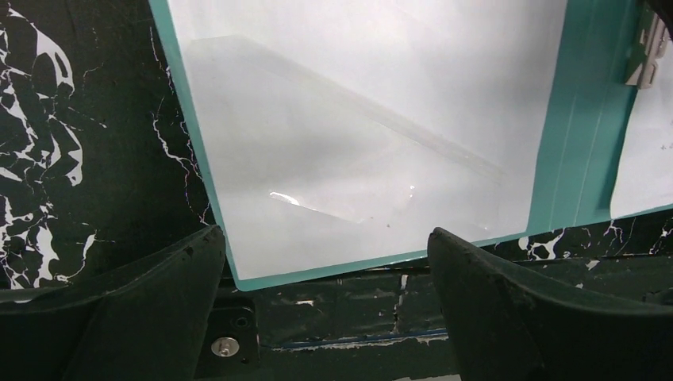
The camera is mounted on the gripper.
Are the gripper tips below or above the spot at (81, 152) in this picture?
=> Below.
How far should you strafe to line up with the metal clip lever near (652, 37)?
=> Right by 196 mm.
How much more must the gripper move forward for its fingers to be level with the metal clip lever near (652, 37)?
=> 121 mm.
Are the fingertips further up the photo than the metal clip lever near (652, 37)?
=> No.
